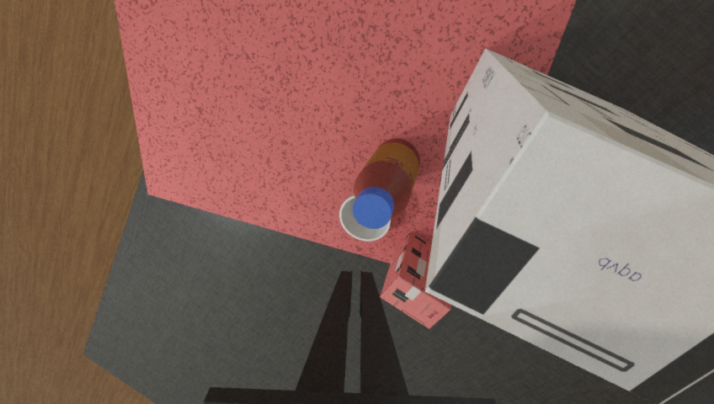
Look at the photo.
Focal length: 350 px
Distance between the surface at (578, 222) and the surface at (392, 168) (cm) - 19.8 cm
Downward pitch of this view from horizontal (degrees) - 59 degrees
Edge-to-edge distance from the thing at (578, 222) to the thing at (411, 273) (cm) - 13.5 cm
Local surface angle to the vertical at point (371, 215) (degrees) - 90 degrees
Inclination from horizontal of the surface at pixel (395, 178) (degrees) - 64 degrees
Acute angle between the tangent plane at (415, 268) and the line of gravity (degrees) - 0 degrees
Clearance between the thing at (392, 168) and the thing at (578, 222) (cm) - 4.6 cm
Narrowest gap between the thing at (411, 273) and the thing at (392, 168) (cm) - 6.1 cm
